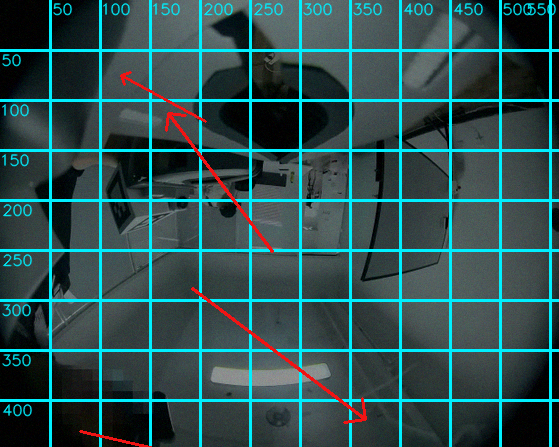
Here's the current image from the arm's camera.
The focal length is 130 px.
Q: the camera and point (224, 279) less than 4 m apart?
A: Yes
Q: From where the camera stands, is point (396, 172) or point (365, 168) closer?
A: The closer one is point (396, 172).
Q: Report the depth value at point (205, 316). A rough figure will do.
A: 2.2 m.
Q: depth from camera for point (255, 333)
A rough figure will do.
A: It's roughly 2.0 m from the lens.
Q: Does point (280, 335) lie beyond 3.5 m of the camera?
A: No
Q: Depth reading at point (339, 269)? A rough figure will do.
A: Its depth is about 2.9 m.
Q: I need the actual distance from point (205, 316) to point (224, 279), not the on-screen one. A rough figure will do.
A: Around 0.9 m, point to point.
